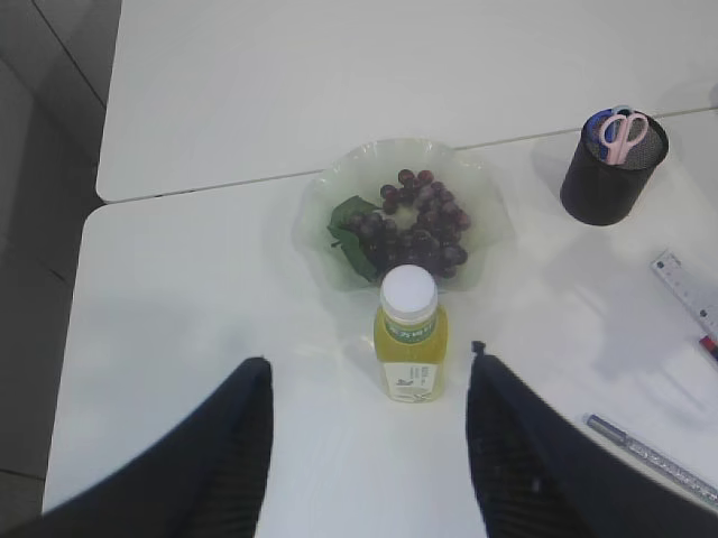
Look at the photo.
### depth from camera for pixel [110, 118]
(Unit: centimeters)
80.6 cm

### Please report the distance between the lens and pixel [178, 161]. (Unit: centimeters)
74.9 cm

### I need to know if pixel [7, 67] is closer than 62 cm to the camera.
No

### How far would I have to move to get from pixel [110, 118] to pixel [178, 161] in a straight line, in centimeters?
14.8 cm

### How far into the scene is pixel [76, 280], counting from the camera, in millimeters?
668 mm

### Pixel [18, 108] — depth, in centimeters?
119.8 cm

